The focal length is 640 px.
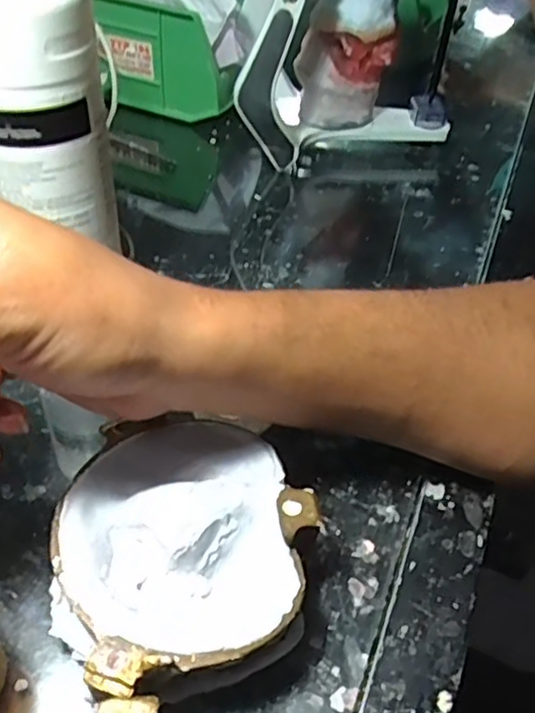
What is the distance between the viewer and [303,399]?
9.97 inches

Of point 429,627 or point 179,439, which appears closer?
point 429,627

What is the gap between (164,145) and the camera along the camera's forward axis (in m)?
0.595

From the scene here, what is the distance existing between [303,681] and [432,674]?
0.163 feet

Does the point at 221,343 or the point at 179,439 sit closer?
the point at 221,343

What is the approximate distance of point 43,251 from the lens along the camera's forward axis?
0.212 metres

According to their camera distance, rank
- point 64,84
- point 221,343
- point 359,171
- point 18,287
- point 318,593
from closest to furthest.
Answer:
point 18,287
point 221,343
point 318,593
point 64,84
point 359,171

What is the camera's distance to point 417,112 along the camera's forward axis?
21.43 inches

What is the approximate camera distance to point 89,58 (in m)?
0.302

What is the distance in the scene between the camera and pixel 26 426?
8.82 inches

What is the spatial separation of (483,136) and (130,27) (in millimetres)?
322

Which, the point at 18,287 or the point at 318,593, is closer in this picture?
the point at 18,287

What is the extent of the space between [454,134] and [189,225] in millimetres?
265

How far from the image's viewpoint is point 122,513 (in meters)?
0.245

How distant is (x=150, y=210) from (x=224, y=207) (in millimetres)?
92

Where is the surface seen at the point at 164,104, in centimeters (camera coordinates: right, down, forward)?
(-9.1, -22.2, 58.0)

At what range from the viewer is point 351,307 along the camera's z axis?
0.254 metres

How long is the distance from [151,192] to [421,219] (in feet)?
0.935

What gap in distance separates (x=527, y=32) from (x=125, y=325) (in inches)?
33.04

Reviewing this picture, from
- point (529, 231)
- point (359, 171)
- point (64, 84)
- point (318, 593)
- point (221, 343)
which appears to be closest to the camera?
point (221, 343)

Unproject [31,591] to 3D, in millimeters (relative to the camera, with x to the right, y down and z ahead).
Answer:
(-94, 94, 250)

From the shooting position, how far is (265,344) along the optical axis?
0.237 metres

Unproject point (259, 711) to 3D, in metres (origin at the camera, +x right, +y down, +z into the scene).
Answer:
(-0.003, 0.127, 0.222)
